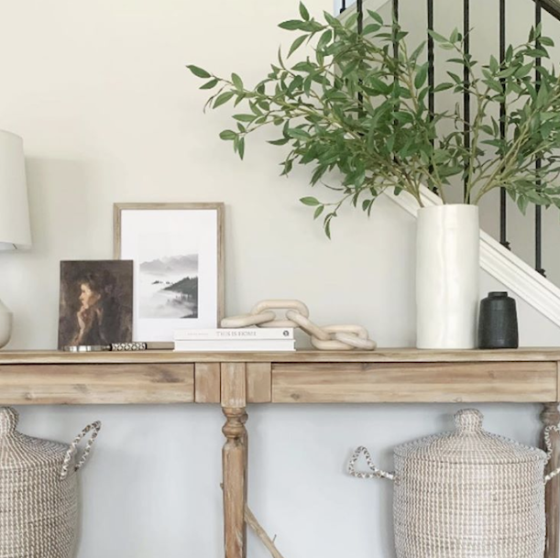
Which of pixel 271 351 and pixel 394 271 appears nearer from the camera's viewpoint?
pixel 271 351

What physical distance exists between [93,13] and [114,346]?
1.01 m

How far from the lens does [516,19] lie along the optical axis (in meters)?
3.22

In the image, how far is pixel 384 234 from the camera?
213 centimetres

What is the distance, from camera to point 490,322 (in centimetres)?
183

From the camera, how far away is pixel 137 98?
212 cm

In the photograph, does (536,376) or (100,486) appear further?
(100,486)

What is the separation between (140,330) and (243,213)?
45 centimetres

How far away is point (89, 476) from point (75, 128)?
103cm

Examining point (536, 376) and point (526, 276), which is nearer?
point (536, 376)

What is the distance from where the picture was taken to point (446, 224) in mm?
1885

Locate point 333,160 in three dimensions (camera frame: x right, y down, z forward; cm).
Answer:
(14, -30, 186)

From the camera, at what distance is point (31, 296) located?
2.10 meters

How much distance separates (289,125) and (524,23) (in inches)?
67.1

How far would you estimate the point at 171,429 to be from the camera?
212 cm

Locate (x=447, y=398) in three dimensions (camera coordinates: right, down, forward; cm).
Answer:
(40, 28, 175)

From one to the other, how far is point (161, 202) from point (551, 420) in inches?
50.1

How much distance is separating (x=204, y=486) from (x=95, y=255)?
753 millimetres

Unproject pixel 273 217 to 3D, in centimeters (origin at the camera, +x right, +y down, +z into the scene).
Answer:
(-2, -18, 213)

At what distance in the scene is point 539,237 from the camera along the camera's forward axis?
218cm

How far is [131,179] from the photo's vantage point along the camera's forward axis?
2.11m
